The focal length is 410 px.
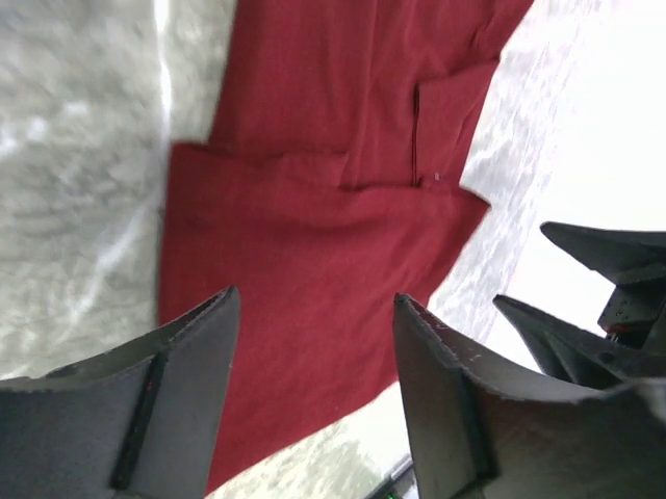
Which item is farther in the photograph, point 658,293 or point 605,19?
point 605,19

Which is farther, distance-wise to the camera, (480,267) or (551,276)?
(551,276)

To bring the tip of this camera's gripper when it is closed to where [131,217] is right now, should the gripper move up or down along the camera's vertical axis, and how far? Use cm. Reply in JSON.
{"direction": "up", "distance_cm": 3.2}

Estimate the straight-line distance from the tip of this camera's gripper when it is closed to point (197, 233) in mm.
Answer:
79

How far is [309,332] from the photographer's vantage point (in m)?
0.28

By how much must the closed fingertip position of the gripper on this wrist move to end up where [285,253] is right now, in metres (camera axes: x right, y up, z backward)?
(-0.021, 0.017, -0.087)

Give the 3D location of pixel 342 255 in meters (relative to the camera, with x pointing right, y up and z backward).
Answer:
(0.008, -0.002, -0.271)

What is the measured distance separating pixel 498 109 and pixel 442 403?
384 millimetres

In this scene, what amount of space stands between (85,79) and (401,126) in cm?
18.8

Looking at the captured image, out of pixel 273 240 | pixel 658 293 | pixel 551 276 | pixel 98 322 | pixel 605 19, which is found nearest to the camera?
pixel 98 322

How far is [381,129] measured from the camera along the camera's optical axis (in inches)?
10.30

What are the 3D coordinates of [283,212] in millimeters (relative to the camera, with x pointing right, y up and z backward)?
(-26, 22, -225)

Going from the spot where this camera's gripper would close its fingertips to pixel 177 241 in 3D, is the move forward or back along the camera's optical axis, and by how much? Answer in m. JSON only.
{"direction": "forward", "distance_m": 0.039}

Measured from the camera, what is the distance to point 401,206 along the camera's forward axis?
0.31m

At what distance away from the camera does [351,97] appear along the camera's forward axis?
0.23 meters

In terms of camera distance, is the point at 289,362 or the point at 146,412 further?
the point at 289,362

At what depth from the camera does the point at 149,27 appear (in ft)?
0.49

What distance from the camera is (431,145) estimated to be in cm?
30.0

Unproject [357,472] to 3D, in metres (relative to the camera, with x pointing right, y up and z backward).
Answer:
(0.032, -0.273, -0.502)

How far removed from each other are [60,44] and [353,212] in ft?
0.57

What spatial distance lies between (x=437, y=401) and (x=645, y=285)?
0.948 feet

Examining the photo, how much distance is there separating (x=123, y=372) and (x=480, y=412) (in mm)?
62

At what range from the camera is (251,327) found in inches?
9.37

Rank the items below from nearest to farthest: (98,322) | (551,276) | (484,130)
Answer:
(98,322) → (484,130) → (551,276)

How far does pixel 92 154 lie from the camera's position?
152 mm

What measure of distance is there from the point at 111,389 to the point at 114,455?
1.2 centimetres

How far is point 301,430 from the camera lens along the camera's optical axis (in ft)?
1.03
